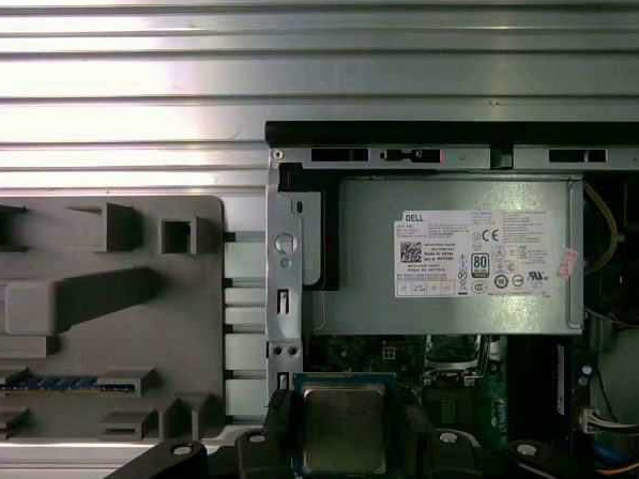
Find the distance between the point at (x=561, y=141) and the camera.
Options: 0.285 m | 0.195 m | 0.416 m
0.195 m
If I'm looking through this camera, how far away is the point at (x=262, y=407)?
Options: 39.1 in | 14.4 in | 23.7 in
14.4 in
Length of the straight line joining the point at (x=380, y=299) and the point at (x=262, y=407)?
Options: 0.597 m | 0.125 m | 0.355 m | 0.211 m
0.211 m
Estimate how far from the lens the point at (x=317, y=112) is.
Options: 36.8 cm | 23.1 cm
36.8 cm
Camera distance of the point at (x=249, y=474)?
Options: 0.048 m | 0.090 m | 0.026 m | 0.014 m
0.090 m
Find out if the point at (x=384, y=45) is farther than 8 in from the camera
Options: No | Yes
Yes
